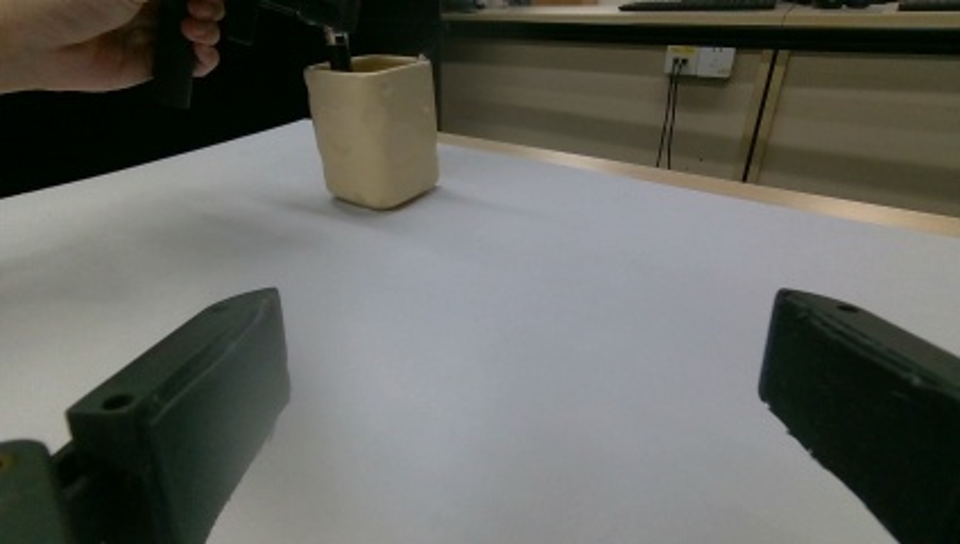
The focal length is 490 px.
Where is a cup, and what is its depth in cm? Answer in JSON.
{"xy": [372, 103], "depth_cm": 35.8}
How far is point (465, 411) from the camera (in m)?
0.216
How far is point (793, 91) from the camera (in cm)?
126.6
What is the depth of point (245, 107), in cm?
90.4
